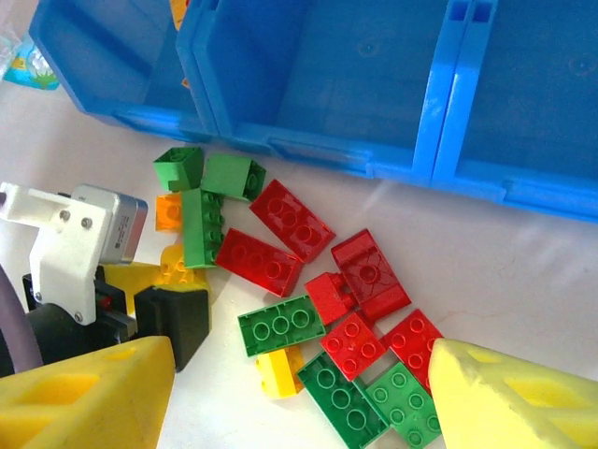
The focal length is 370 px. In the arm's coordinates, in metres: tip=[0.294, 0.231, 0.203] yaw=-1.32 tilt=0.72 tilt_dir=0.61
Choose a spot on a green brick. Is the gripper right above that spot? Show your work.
Green brick: pixel (280, 325)
Where the gripper would land: (373, 321)
Error right in the picture ≈ -0.069 m
Error up in the picture ≈ -0.004 m
Picture right, in the arm's axes = (cos(yaw), sin(yaw)) = (cos(-1.32), sin(-1.32)) = (0.248, -0.969)
Picture up, in the arm's axes = (-sin(yaw), cos(yaw)) = (0.969, 0.248)
Move = error right × picture right + error up × picture up = -0.069 × (0.248, -0.969) + (-0.004) × (0.969, 0.248) = (-0.021, 0.066) m
Target = tip + move = (0.294, 0.231) + (-0.021, 0.066) = (0.273, 0.297) m
Distance to move = √((-0.021)² + 0.066²) = 0.069 m
Lined up (within 0.02 m)? 0.069 ≥ 0.02, so no
